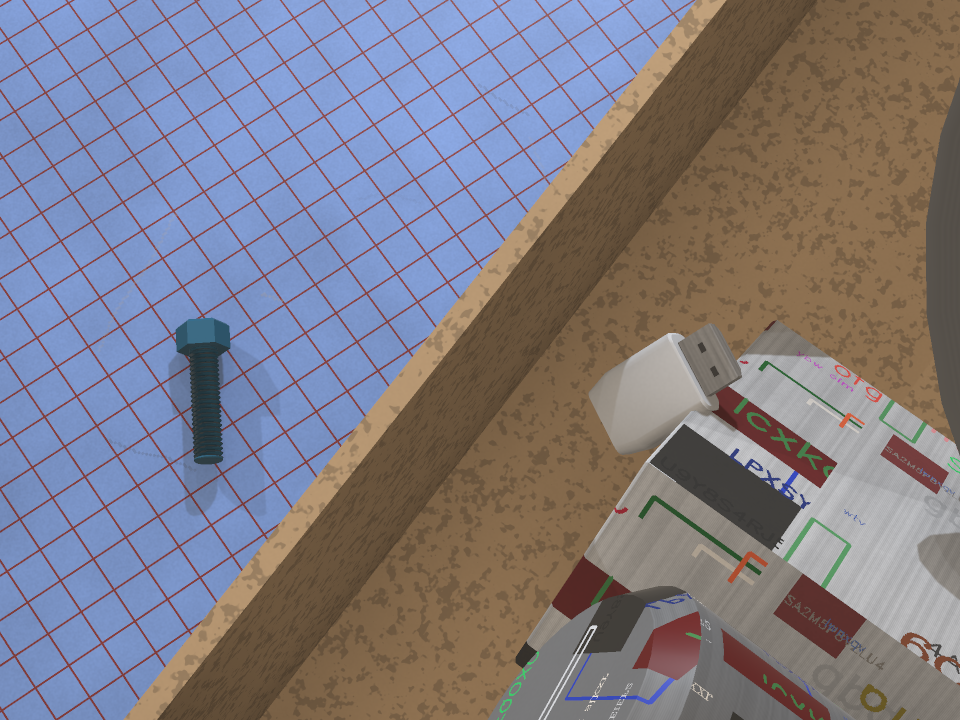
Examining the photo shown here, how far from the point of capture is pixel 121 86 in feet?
1.943

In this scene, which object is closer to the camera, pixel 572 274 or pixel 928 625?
pixel 928 625

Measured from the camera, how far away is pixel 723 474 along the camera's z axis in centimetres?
45.5

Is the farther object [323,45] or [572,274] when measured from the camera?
[323,45]

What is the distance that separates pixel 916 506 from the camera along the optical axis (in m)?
0.484

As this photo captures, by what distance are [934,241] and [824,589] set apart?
3.15 inches

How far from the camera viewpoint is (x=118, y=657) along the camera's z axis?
1.784 ft

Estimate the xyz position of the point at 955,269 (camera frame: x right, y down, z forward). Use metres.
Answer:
(0.103, -0.020, 0.458)

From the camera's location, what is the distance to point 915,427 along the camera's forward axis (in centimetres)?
51.6

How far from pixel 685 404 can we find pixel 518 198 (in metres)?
0.131

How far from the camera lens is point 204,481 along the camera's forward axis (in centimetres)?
55.9

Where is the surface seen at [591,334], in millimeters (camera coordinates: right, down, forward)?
(30, -7, 572)

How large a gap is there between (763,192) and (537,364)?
0.081 meters

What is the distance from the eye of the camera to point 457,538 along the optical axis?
0.553 meters

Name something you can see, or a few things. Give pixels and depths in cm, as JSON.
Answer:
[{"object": "bolt", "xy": [204, 382], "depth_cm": 55.7}]

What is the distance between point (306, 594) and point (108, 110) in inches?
6.96

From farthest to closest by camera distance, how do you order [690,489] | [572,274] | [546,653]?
[572,274], [690,489], [546,653]

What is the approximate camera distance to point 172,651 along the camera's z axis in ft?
1.787
